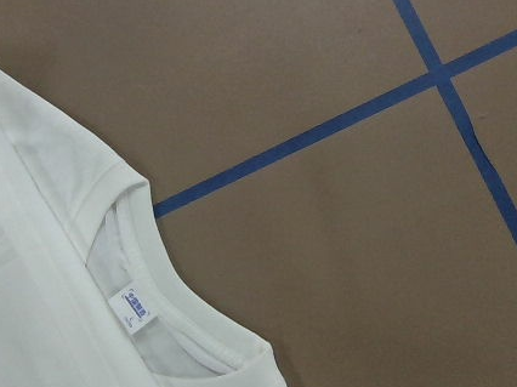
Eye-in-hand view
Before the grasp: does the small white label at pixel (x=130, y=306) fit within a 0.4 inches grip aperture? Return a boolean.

false

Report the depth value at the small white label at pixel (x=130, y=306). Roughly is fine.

Estimated at 16 inches.

